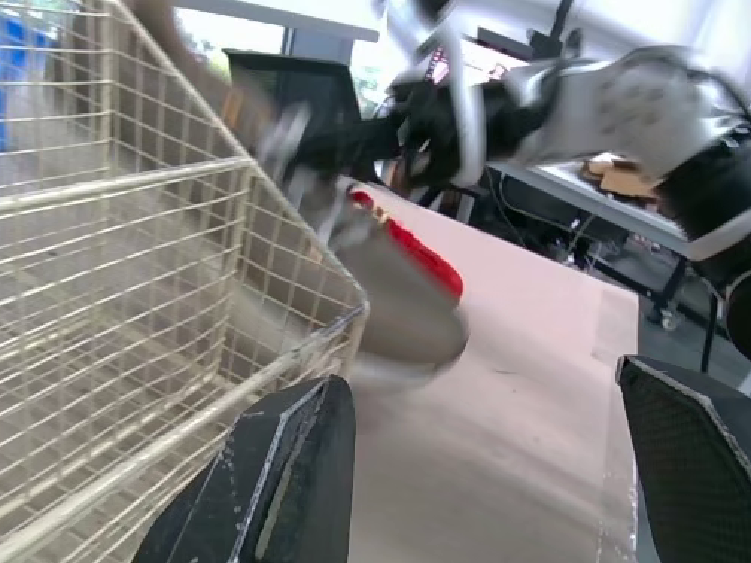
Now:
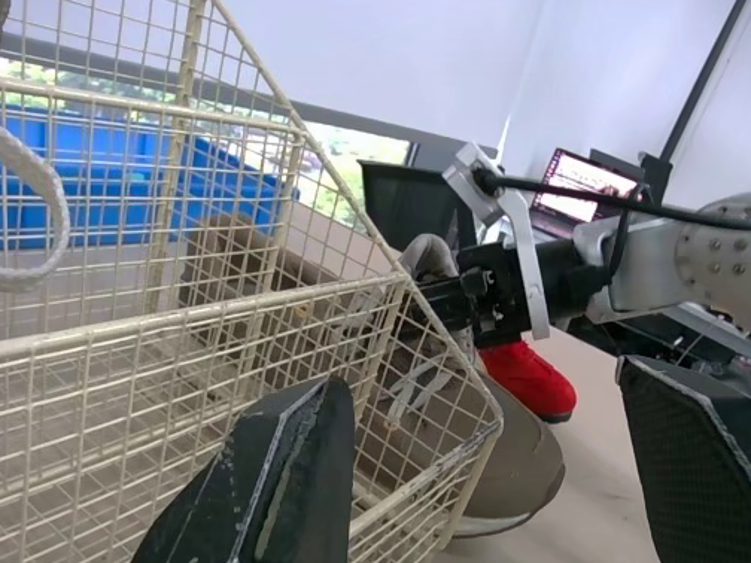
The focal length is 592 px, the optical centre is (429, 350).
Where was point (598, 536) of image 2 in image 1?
[490, 407]
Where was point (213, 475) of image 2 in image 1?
on the gripper
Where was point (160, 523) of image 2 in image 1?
on the gripper
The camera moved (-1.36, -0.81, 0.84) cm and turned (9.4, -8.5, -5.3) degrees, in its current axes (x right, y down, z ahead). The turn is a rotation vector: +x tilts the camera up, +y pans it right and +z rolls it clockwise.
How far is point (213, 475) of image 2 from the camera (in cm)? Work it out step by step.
Match in image 1: it moves with the camera, so can't triangulate
Depth ≈ 6.7 cm
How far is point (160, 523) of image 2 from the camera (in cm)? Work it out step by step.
Match in image 1: it moves with the camera, so can't triangulate
Depth ≈ 6.4 cm
